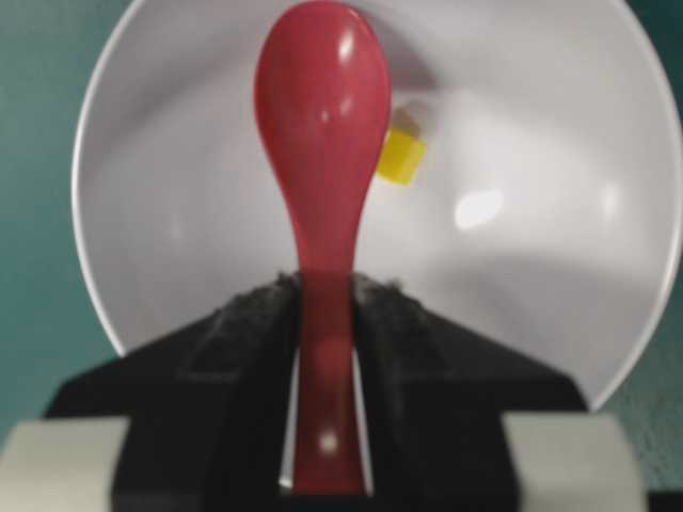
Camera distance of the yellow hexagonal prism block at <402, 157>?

22.5 centimeters.

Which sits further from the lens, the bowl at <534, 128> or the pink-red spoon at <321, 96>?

The bowl.

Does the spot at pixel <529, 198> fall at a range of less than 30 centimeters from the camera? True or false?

True.

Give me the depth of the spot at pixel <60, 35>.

25.2 centimeters.

